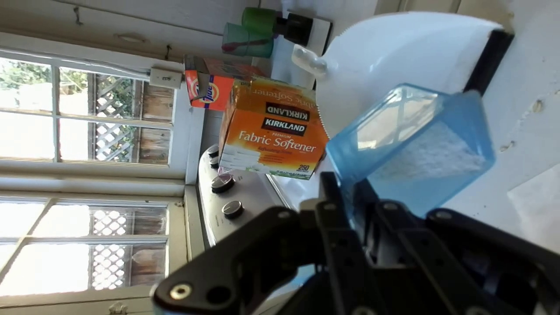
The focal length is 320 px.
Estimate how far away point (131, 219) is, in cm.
128.4
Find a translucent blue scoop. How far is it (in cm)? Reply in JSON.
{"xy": [431, 179], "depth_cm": 16.1}
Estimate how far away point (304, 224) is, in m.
0.12
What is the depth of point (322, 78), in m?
0.49
